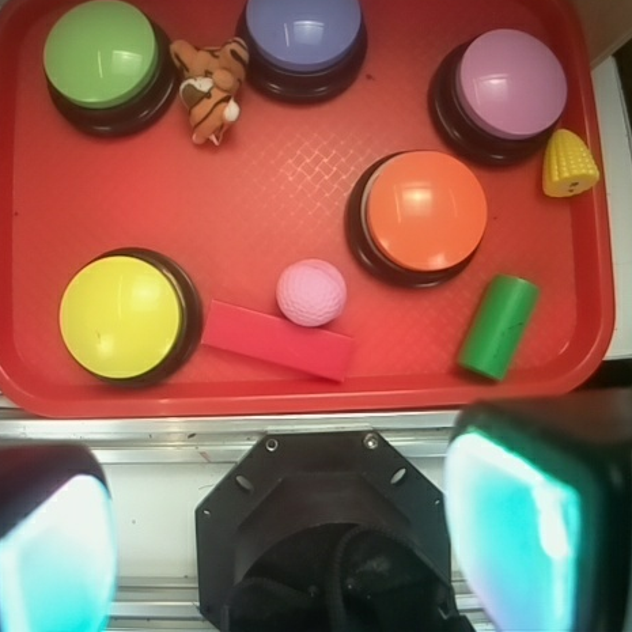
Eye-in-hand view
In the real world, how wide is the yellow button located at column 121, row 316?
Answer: 7.2 cm
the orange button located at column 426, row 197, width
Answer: 7.0 cm
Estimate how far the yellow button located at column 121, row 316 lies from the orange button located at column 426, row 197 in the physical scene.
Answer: 18.9 cm
